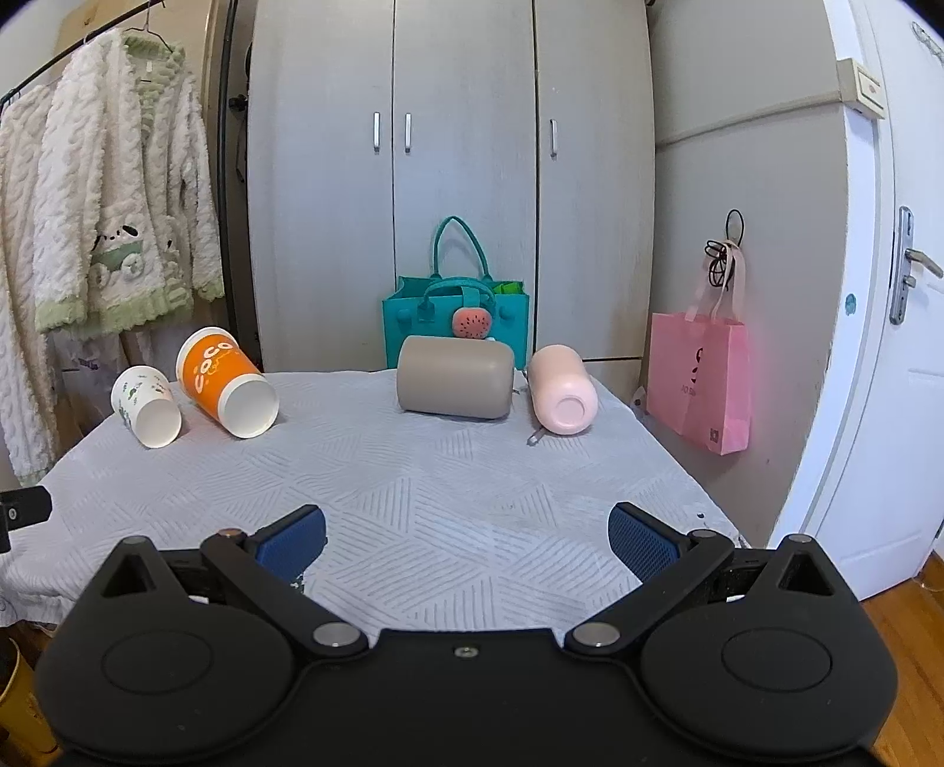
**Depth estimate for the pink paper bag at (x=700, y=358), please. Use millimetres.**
842 millimetres

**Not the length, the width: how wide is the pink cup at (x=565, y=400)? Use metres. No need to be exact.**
0.06 metres

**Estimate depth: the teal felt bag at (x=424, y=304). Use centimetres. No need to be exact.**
84 centimetres

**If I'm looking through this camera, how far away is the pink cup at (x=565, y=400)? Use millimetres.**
382 millimetres

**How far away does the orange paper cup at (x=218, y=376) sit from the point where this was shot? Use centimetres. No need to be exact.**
36 centimetres

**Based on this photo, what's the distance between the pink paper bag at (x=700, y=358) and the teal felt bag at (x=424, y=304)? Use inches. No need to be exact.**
23 inches

